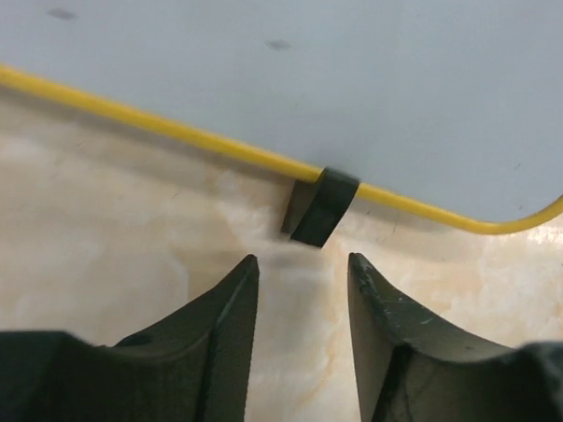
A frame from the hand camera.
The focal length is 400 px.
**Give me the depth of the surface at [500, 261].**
0.190 metres.

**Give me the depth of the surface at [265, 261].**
0.165 metres.

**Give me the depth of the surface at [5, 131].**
0.147 metres.

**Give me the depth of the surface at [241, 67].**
0.115 metres.

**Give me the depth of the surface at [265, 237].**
0.166 metres.

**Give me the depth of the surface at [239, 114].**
0.126 metres.

